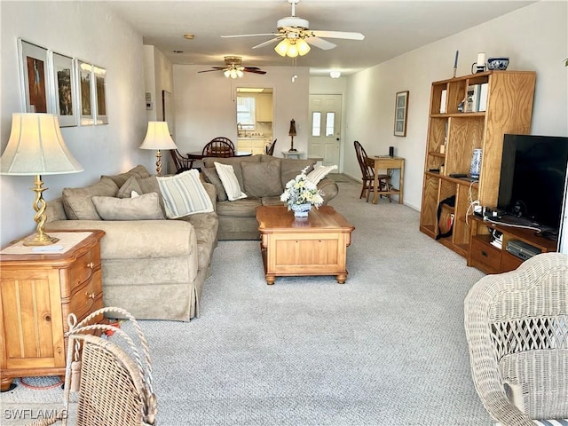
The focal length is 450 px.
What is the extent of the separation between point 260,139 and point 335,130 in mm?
2131

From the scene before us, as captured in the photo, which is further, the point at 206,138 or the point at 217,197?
the point at 206,138

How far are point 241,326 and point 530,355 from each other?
6.28 ft

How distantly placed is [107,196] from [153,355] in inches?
55.1

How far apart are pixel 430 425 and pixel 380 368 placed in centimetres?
50

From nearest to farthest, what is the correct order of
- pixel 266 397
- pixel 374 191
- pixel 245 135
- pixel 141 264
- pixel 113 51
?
pixel 266 397 → pixel 141 264 → pixel 113 51 → pixel 374 191 → pixel 245 135

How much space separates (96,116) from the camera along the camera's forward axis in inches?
167

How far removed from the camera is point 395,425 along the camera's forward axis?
206 centimetres

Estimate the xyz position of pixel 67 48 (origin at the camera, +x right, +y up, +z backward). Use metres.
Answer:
(-1.73, 1.32, -3.61)

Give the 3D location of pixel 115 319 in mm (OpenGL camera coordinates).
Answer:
(-1140, -719, -3062)

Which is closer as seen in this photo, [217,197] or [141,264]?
[141,264]

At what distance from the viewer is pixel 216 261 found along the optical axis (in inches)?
174

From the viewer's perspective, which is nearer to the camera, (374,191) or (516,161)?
(516,161)

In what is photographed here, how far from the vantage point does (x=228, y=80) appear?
9.76m

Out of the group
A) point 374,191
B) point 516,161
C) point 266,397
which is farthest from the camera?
point 374,191

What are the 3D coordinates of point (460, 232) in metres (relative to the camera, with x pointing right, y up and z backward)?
(1.92, -0.21, -4.91)

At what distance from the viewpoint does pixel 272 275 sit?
3.84 m

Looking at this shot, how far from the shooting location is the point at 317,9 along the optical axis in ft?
14.8

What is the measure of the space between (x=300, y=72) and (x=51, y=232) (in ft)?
25.7

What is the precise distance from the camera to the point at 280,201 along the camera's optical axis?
5.44 metres

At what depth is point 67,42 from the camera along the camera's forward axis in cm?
359

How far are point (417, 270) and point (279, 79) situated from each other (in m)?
6.63

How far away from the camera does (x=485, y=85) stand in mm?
4398
